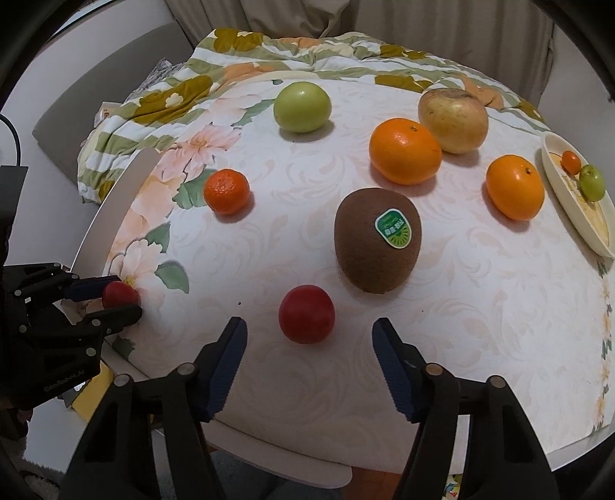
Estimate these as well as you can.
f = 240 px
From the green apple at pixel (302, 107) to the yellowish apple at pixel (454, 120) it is 5.2 in.
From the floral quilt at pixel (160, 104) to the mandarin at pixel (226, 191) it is 33.5 in.
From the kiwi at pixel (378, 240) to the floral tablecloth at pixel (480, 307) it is 3.7 in.
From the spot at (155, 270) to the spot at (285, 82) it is 12.0 in.
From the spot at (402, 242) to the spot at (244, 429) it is 5.5 in.
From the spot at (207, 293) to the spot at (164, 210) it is 4.2 in.
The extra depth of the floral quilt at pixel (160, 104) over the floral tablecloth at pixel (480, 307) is 18.6 in.
